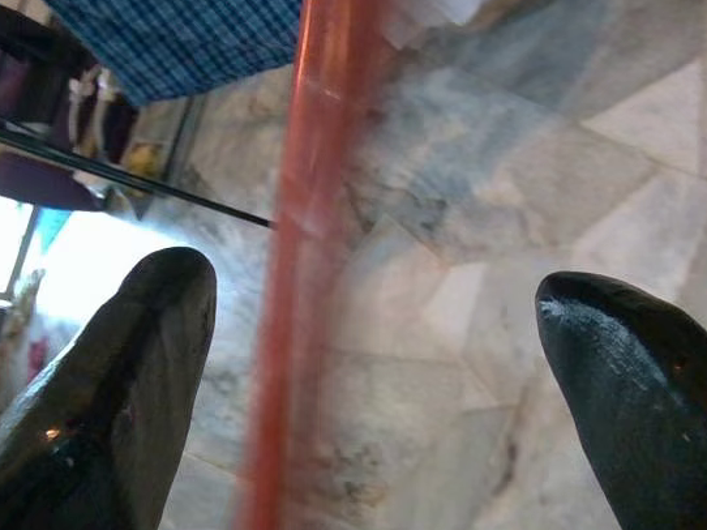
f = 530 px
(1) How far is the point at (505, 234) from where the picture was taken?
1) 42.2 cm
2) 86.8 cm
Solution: 2) 86.8 cm
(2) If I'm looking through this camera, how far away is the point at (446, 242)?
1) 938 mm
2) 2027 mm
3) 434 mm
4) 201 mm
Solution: 1) 938 mm
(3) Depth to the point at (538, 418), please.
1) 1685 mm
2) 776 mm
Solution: 2) 776 mm
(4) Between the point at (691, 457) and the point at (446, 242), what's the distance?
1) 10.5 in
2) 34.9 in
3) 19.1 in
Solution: 2) 34.9 in
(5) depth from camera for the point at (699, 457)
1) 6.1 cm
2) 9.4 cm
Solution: 1) 6.1 cm
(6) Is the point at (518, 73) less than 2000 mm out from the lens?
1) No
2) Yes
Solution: 2) Yes
